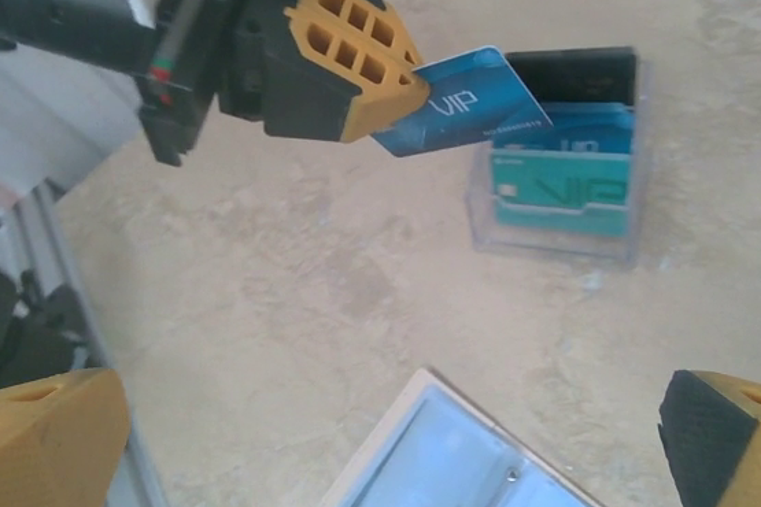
The TCP, moving up or down in the tool frame to center on the blue VIP card at (x=479, y=102), needs to go 0.9 cm up.
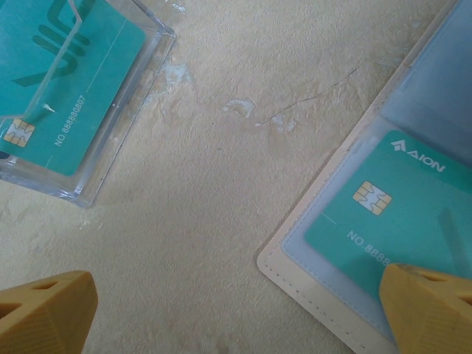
The TCP, moving up or down in the tool frame to center on the teal credit card at (x=402, y=210), needs to go 1.7 cm up.
